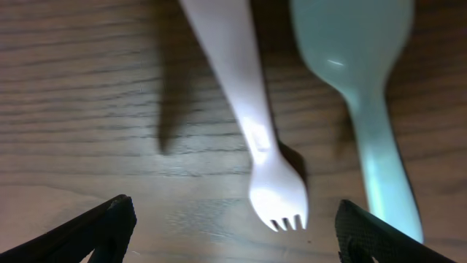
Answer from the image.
The white plastic utensil at (220, 17), left or right of the fingertips, and how much (cm)? 0.4 cm left
Along the approach direction, how far is the white plastic utensil at (220, 17) past the fingertips (cm)? About 1.9 cm
